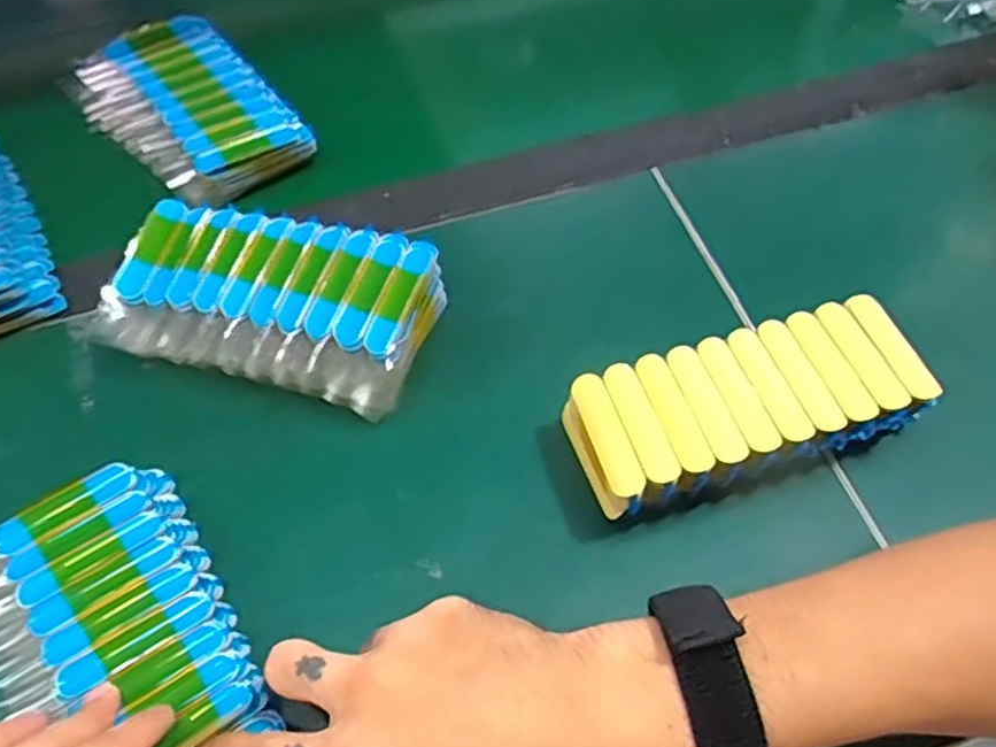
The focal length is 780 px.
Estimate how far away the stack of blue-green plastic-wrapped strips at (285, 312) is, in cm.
39.3
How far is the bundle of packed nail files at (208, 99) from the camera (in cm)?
47.7
